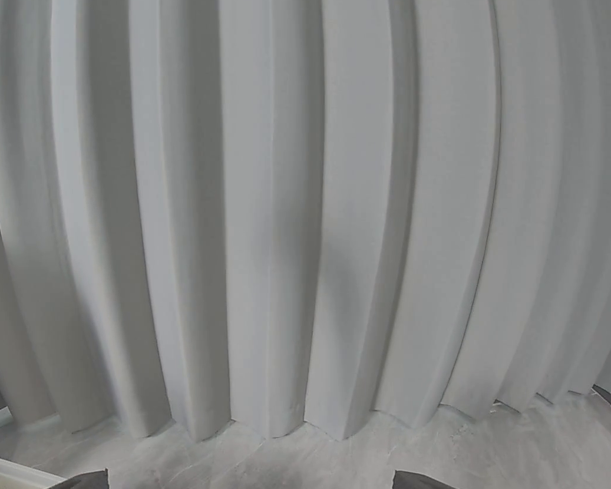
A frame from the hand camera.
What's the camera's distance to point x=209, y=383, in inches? 26.4
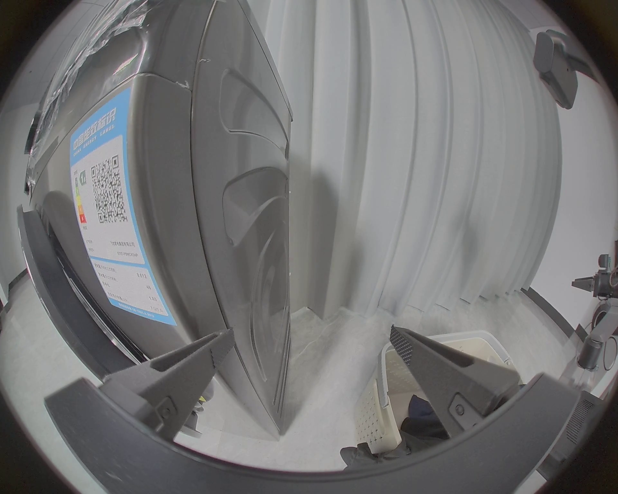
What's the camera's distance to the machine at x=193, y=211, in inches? 2.9
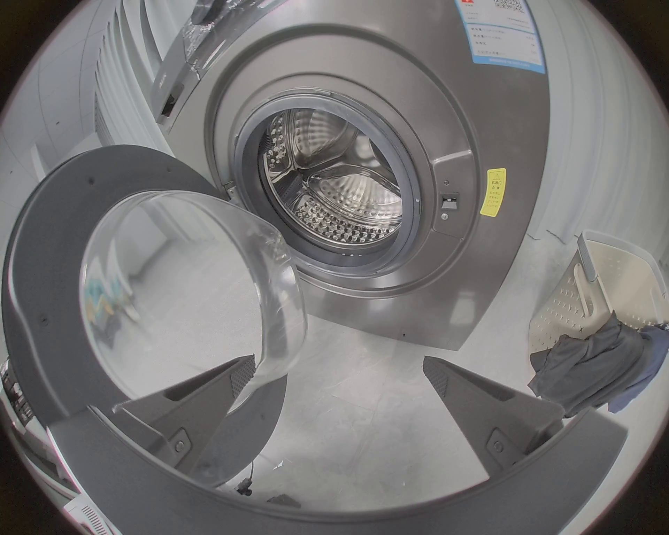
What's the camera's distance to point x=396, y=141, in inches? 6.1
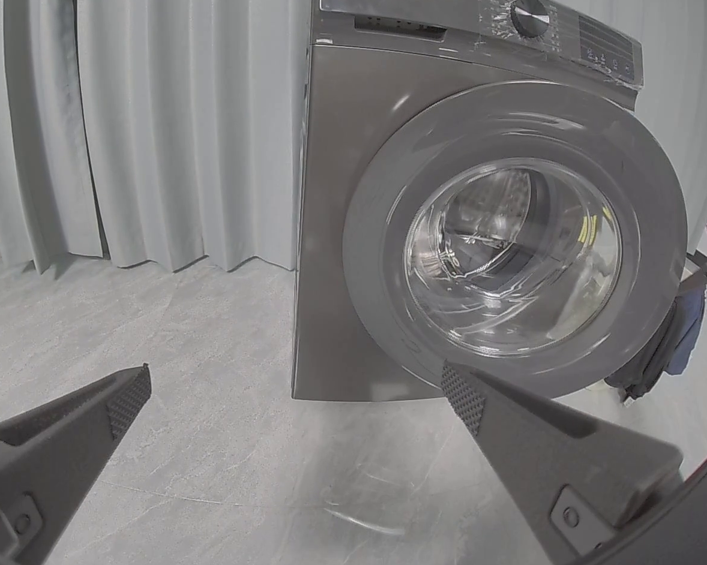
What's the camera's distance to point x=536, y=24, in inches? 12.1
